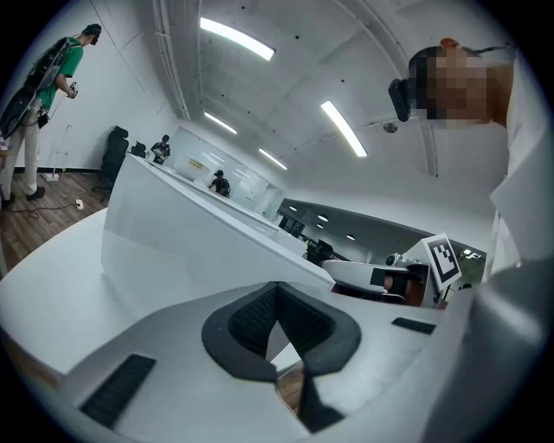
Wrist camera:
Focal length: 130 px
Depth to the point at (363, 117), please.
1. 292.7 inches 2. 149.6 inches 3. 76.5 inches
3
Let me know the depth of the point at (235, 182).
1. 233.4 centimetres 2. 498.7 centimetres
2
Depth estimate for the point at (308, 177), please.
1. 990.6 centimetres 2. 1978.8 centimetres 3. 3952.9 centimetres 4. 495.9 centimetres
4
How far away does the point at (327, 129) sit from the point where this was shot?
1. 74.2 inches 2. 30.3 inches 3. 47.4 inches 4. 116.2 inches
4
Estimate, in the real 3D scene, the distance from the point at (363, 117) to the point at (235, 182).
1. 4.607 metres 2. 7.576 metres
1
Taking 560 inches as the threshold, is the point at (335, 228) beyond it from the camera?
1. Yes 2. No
2
